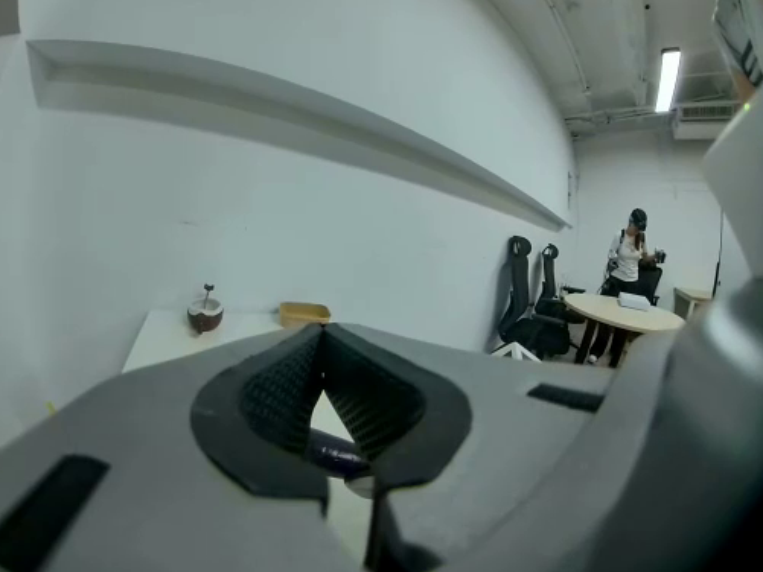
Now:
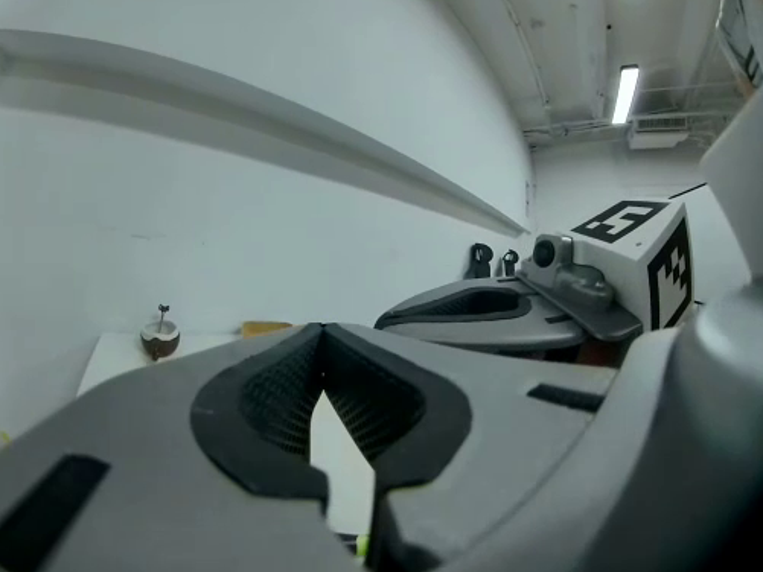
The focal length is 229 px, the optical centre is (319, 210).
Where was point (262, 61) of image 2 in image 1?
[298, 56]
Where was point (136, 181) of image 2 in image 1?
[184, 172]
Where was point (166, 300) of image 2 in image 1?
[211, 280]
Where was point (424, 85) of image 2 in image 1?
[459, 72]
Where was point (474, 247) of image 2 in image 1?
[512, 239]
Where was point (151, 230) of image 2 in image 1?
[198, 216]
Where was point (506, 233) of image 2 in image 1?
[547, 226]
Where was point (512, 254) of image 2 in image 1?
[552, 249]
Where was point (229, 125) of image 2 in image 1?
[268, 118]
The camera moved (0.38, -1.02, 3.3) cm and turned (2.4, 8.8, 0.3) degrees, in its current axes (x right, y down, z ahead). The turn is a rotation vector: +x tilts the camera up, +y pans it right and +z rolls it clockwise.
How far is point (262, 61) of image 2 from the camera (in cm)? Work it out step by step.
In image 1: (298, 56)
Lens distortion: too large to triangulate
Estimated depth ~ 61.6 cm
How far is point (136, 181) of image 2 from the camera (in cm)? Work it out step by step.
In image 1: (184, 172)
Lens distortion: too large to triangulate
Estimated depth ~ 55.9 cm
